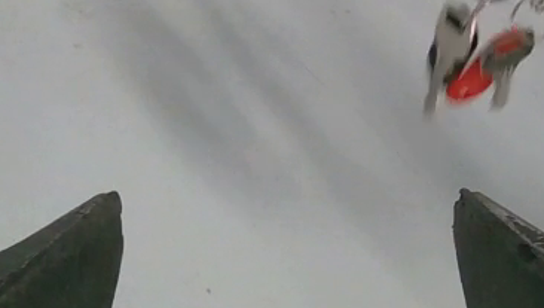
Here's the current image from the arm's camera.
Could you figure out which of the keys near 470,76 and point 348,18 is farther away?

point 348,18

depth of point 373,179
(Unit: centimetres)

40 cm

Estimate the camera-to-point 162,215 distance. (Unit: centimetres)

35 cm

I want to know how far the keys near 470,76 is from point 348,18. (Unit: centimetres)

20 cm

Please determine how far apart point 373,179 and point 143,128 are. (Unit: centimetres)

14 cm

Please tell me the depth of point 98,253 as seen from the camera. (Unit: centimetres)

13 cm

